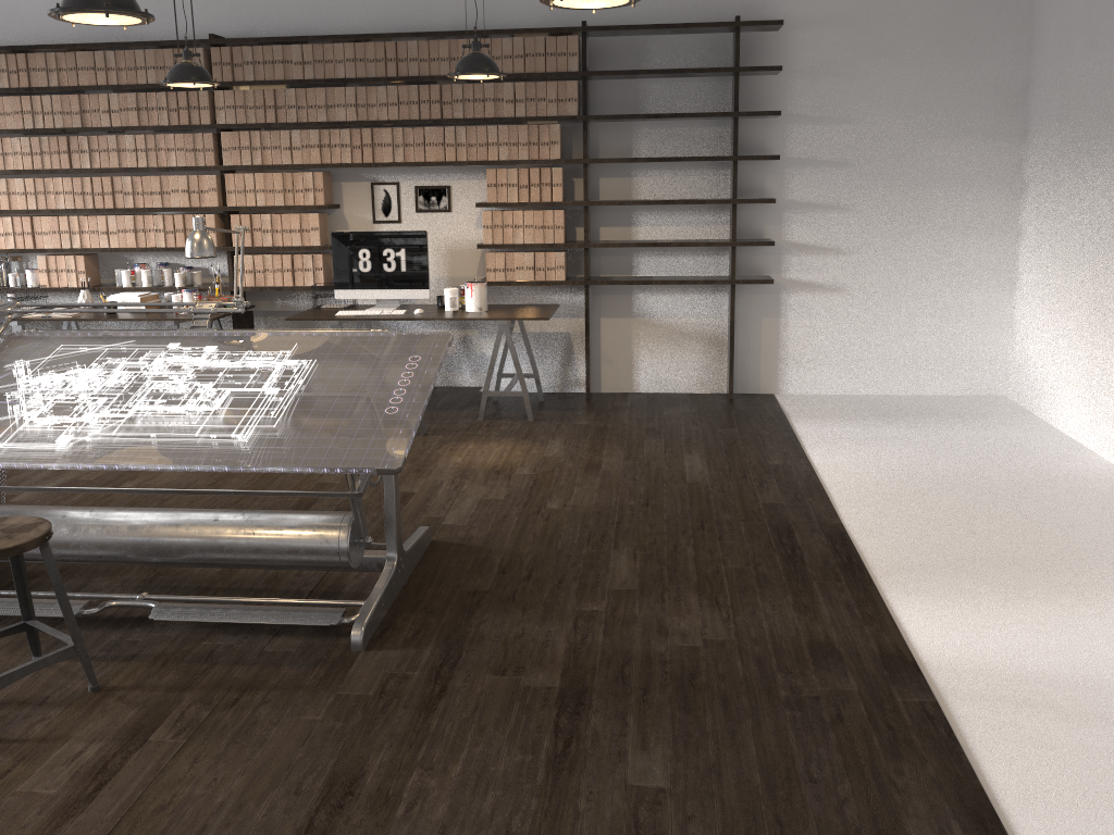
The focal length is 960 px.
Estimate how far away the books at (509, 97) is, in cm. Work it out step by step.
Opposite edges: (508, 82), (509, 117)
Actual size ≈ 23.2 cm
Size in the image = sqrt((509 - 508)^2 + (117 - 82)^2) = 35 px
Depth = focal length * actual size / size in the image = 960 * 23.2 / 35 = 636.3 cm
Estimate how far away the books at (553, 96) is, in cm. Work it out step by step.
Opposite edges: (552, 81), (552, 116)
Actual size ≈ 23.2 cm
Size in the image = 116 - 81 = 35 px
Depth = focal length * actual size / size in the image = 960 * 23.2 / 35 = 636.3 cm
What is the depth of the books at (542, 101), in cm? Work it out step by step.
Opposite edges: (541, 81), (541, 116)
Actual size ≈ 23.3 cm
Size in the image = 116 - 81 = 35 px
Depth = focal length * actual size / size in the image = 960 * 23.3 / 35 = 639.1 cm
